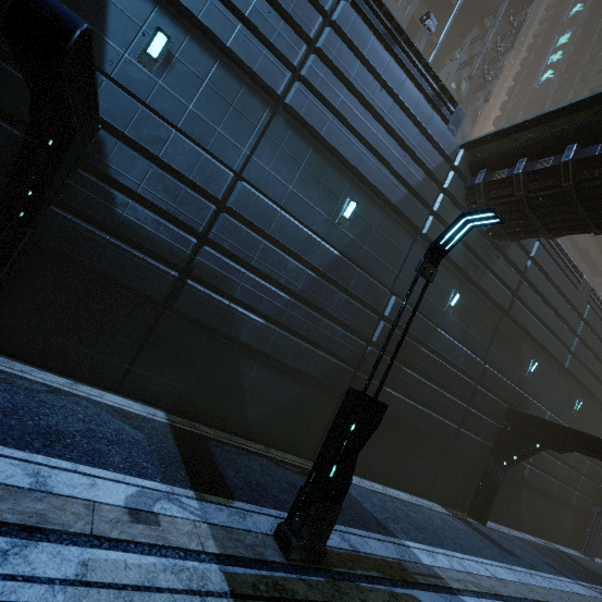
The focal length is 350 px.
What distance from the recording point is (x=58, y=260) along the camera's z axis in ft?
24.3

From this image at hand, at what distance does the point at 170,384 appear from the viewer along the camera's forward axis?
857cm

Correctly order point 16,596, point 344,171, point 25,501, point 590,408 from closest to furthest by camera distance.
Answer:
point 16,596, point 25,501, point 344,171, point 590,408

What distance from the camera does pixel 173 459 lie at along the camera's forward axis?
6.05m

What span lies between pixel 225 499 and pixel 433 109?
13.3 metres

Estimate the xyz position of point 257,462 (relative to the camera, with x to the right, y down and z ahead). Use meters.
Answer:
(-1.01, 3.80, 8.05)

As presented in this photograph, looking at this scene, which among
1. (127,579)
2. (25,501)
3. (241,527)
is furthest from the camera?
(241,527)

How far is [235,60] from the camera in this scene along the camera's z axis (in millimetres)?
8707

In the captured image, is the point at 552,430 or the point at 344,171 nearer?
the point at 344,171

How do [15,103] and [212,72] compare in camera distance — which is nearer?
[15,103]

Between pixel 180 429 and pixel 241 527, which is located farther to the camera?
pixel 180 429

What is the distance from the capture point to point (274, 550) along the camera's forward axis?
4.69m

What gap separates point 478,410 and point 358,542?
1034cm

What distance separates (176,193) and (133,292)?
2481 millimetres

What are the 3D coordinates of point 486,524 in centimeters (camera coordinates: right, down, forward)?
(759, 916, 1368)

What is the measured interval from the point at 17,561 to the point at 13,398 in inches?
138

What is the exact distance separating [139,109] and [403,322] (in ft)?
30.7

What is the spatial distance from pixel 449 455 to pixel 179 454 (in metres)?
11.6

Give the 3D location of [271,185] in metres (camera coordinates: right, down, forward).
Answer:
(-0.77, -3.05, 9.46)

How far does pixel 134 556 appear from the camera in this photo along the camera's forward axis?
3.47m

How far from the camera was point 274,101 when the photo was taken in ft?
30.7

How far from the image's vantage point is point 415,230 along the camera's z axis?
39.0 feet

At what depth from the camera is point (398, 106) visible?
36.8ft
